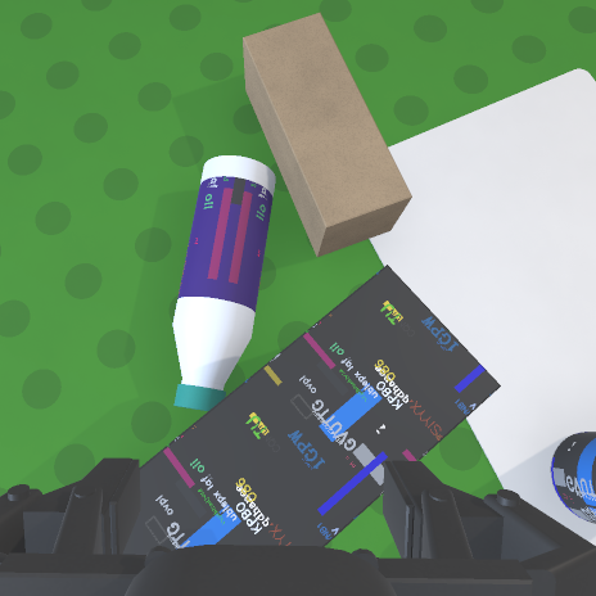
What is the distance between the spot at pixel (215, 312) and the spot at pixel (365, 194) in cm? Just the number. 11.5
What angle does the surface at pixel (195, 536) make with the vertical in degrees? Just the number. 90
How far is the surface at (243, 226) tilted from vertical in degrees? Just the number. 64
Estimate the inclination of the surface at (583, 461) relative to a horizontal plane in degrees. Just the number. 90
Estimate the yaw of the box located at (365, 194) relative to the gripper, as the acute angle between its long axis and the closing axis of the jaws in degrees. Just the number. 69
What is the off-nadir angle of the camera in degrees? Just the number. 15
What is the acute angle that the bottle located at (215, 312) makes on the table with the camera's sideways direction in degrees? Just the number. 83
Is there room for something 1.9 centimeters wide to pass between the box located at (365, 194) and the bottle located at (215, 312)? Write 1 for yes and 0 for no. 0
